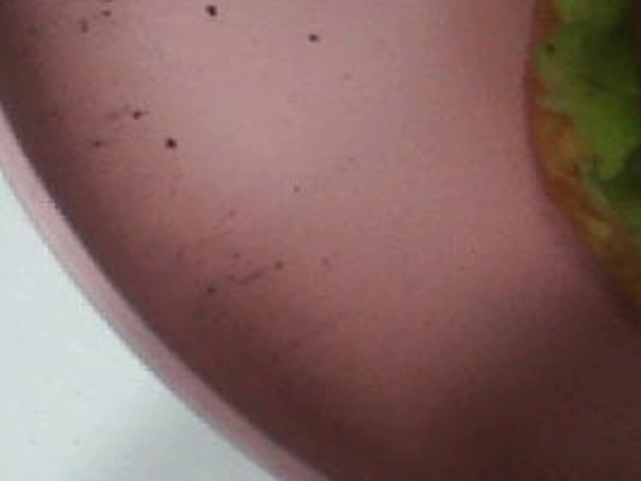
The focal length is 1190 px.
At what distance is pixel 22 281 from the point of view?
0.666ft

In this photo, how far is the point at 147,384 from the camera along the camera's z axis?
20.6 cm

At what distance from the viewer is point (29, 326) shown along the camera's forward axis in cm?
20.3

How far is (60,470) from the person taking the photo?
0.20 meters

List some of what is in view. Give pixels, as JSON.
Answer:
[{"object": "pink speckled plate", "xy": [297, 116]}]

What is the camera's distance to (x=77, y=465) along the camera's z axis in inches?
7.97
